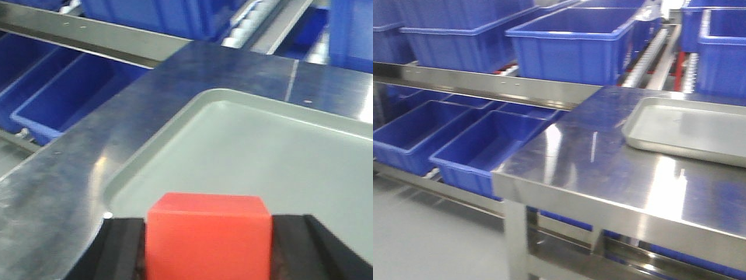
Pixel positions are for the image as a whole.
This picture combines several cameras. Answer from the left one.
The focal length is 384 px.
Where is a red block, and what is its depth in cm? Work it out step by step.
Pixel: (208, 245)
Opposite edges: (144, 262), (270, 268)
Size in the image = sqrt((270 - 144)^2 + (268 - 262)^2) = 126 px
Actual size: about 3.3 cm
Distance = focal length * actual size / size in the image = 384 * 3.3 / 126 = 10.1 cm
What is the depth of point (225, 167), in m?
0.423
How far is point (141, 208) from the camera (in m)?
0.386
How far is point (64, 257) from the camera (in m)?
0.351
